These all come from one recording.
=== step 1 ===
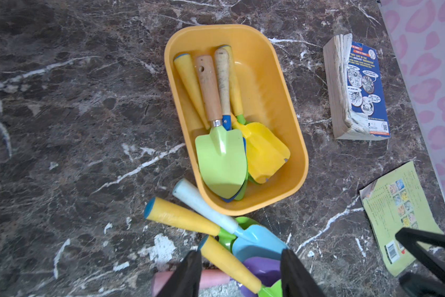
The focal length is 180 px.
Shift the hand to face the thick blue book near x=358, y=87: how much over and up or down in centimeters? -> Correction is 24.4 cm right and 4.3 cm up.
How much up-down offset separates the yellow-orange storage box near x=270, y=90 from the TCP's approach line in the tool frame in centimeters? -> 4.7 cm up relative to the gripper axis.
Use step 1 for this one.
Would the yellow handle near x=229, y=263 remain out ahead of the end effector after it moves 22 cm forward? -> No.
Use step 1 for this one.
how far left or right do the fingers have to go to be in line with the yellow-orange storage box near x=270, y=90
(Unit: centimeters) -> Something like 5.0 cm right.
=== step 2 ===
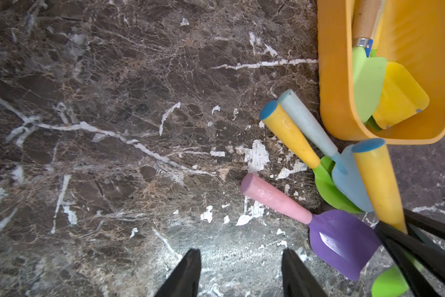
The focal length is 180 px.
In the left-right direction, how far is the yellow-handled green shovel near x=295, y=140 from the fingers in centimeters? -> Approximately 6.2 cm right.
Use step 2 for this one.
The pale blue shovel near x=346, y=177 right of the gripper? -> Yes.
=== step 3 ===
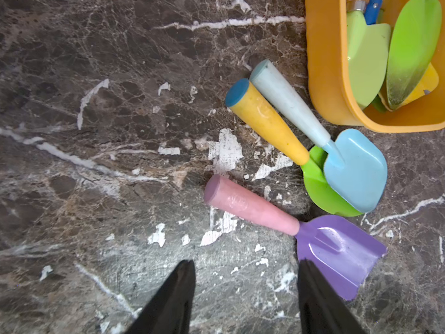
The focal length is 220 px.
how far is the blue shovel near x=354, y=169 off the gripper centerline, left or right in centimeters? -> Should be 12.3 cm right.
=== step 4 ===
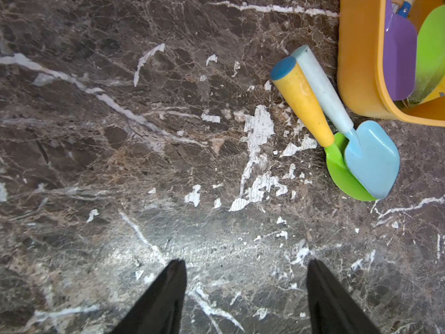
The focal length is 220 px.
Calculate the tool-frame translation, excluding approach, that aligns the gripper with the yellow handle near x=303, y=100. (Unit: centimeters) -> Roughly 5.1 cm right and 3.3 cm up.
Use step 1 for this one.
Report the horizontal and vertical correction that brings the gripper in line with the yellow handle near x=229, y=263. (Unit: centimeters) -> The offset is 1.6 cm left and 14.4 cm down.
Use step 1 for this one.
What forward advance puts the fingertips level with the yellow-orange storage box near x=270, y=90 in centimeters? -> The yellow-orange storage box near x=270, y=90: 25.6 cm.
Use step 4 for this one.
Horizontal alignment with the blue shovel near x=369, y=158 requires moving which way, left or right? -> I'd say right.
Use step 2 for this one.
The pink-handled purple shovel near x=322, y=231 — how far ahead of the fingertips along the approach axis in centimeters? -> Looks like 10.9 cm.
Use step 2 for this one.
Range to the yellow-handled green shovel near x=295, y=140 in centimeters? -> Close to 20.2 cm.
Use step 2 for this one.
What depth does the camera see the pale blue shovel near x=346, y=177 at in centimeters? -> Approximately 24.3 cm.
